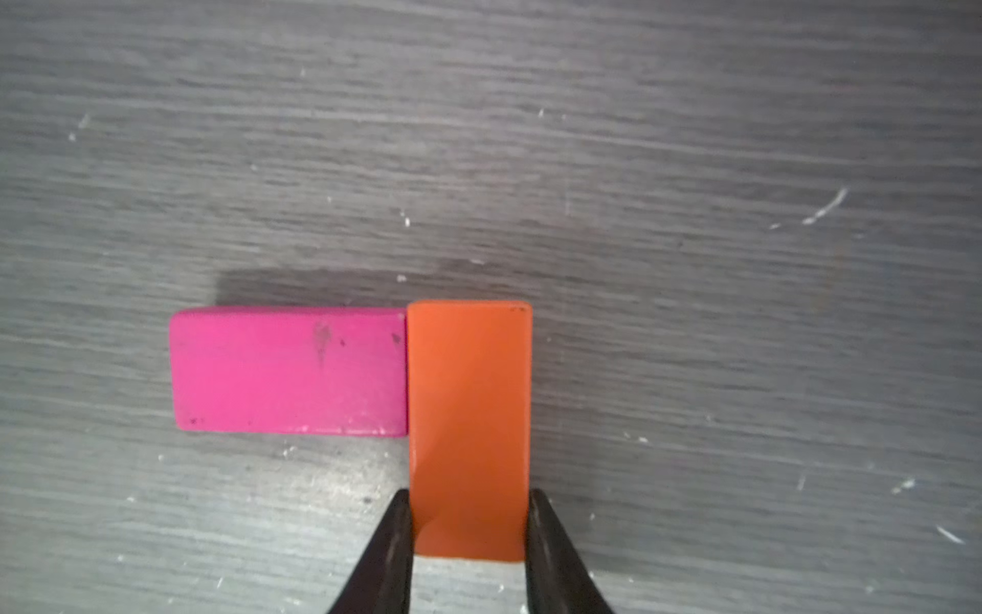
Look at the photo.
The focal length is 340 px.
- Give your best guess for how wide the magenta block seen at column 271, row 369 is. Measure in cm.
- 2.9 centimeters.
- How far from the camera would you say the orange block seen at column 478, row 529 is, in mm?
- 79 millimeters.
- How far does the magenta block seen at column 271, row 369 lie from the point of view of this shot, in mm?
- 83 millimeters.
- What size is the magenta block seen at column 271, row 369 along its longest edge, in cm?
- 5.9 centimeters.
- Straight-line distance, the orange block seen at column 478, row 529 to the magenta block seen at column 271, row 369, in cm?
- 6.0 centimeters.
